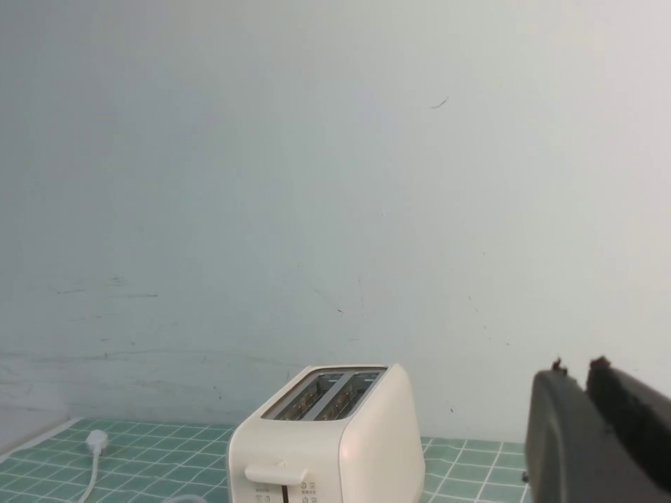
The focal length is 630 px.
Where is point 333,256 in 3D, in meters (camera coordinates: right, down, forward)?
(-0.004, 0.008, 0.908)

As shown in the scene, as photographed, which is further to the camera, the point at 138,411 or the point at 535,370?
the point at 138,411

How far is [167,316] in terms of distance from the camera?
3.483ft

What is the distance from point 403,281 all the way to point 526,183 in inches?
8.18

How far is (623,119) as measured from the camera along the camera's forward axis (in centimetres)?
72.1

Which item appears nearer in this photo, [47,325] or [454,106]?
[454,106]

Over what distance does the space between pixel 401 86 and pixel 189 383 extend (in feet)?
1.977

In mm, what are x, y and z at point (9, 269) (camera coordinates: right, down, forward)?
(-619, 34, 1203)

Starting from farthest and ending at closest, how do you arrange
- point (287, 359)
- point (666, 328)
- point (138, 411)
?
point (138, 411)
point (287, 359)
point (666, 328)

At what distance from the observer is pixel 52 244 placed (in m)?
1.141

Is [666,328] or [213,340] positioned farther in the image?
[213,340]

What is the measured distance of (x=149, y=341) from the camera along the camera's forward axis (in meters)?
1.090

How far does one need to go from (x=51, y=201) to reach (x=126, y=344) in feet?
0.940

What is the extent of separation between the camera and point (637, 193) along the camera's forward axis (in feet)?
2.387

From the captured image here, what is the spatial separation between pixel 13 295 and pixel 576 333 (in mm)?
1010

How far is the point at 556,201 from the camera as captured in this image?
30.18 inches

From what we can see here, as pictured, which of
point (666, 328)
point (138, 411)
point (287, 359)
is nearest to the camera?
point (666, 328)

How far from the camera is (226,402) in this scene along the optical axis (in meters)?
1.043

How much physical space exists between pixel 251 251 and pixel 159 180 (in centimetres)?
19.7

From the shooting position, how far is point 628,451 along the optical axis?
86 mm

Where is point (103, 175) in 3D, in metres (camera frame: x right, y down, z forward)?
(-0.388, -0.127, 1.062)

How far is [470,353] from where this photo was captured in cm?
84.8

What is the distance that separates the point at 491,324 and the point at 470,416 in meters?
0.137
